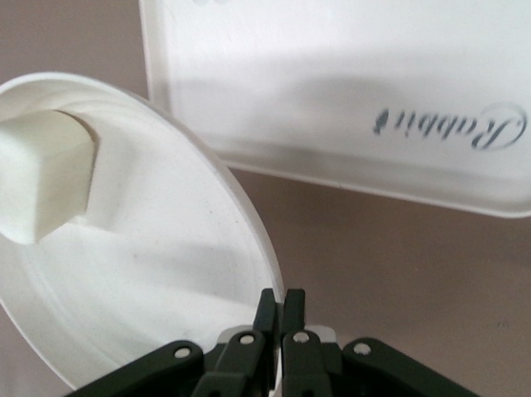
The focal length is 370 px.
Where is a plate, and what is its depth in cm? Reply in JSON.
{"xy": [144, 269], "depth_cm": 21.8}
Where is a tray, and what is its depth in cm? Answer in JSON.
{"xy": [381, 50], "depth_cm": 22.6}
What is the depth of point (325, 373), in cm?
9.3
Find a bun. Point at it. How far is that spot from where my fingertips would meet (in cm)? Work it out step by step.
Where the fingertips would meet: pixel (283, 308), depth: about 16.4 cm
Bun: pixel (43, 188), depth: about 17.8 cm
Ahead = object depth - fingertip depth = 17.8 - 16.4 = 1.4 cm
Right of the fingertips: about -11.8 cm
Down from the fingertips: about -5.3 cm
Distance = sqrt(ahead^2 + right^2 + down^2) = sqrt(1.4^2 + (-11.8)^2 + (-5.3)^2) = 13.0 cm
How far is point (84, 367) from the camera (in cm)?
23.5
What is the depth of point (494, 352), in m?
0.253
